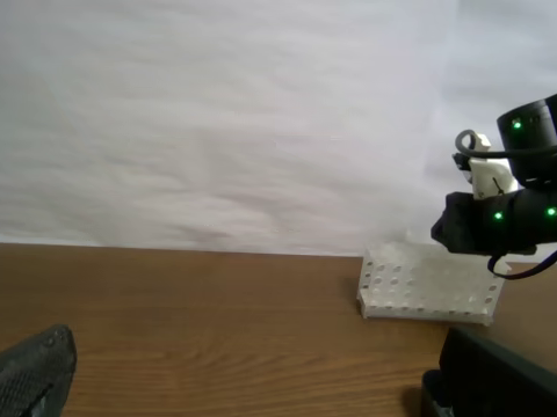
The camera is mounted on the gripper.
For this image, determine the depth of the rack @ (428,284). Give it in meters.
roughly 0.513 meters
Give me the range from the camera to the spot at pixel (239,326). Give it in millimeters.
roughly 489 millimeters
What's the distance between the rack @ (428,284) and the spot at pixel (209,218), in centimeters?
roughly 36.3 centimeters
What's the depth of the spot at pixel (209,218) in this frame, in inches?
roughly 25.9 inches
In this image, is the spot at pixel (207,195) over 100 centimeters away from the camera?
no
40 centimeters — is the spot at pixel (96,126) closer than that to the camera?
no
